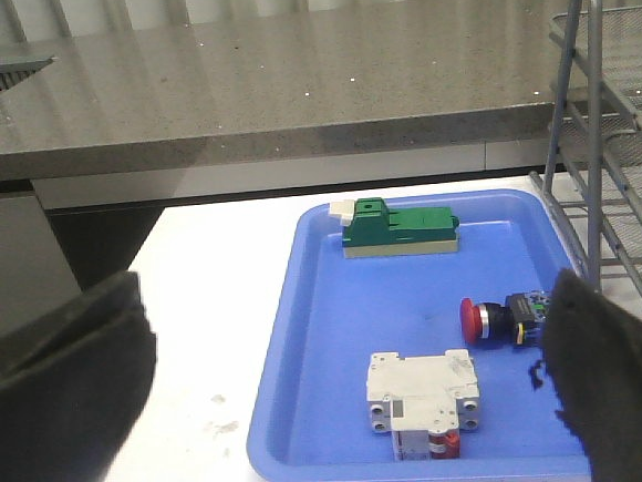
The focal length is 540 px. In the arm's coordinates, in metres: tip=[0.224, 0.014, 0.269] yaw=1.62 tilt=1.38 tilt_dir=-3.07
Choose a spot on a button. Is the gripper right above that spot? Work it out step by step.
Button: pixel (504, 317)
Where the gripper would land: below the image
Offset right in the image ≈ 0.095 m
Offset up in the image ≈ 0.234 m
Image right, in the arm's axes = (cos(yaw), sin(yaw)) = (cos(1.62), sin(1.62)) = (-0.049, 0.999)
Image up, in the arm's axes = (-sin(yaw), cos(yaw)) = (-0.999, -0.049)
Move = offset right × image right + offset up × image up = 0.095 × (-0.049, 0.999) + 0.234 × (-0.999, -0.049) = (-0.238, 0.083) m
Goal = tip + move = (0.224, 0.014) + (-0.238, 0.083) = (-0.014, 0.097) m
Length of the move = √((-0.238)² + 0.083²) = 0.252 m
Lined up (within 0.02 m)? 0.252 ≥ 0.02, so no
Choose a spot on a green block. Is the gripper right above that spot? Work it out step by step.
Green block: pixel (399, 228)
Where the gripper would land: below the image
Offset right in the image ≈ 0.022 m
Offset up in the image ≈ 0.363 m
Image right, in the arm's axes = (cos(yaw), sin(yaw)) = (cos(1.62), sin(1.62)) = (-0.049, 0.999)
Image up, in the arm's axes = (-sin(yaw), cos(yaw)) = (-0.999, -0.049)
Move = offset right × image right + offset up × image up = 0.022 × (-0.049, 0.999) + 0.363 × (-0.999, -0.049) = (-0.364, 0.004) m
Goal = tip + move = (0.224, 0.014) + (-0.364, 0.004) = (-0.140, 0.018) m
Length of the move = √((-0.364)² + 0.004²) = 0.364 m
Lined up (within 0.02 m)? 0.364 ≥ 0.02, so no
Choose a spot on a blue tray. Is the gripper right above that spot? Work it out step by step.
Blue tray: pixel (333, 317)
Where the gripper would land: below the image
Offset right in the image ≈ -0.045 m
Offset up in the image ≈ 0.280 m
Image right, in the arm's axes = (cos(yaw), sin(yaw)) = (cos(1.62), sin(1.62)) = (-0.049, 0.999)
Image up, in the arm's axes = (-sin(yaw), cos(yaw)) = (-0.999, -0.049)
Move = offset right × image right + offset up × image up = -0.045 × (-0.049, 0.999) + 0.280 × (-0.999, -0.049) = (-0.278, -0.059) m
Goal = tip + move = (0.224, 0.014) + (-0.278, -0.059) = (-0.054, -0.045) m
Length of the move = √((-0.278)² + (-0.059)²) = 0.284 m
Lined up (within 0.02 m)? 0.284 ≥ 0.02, so no
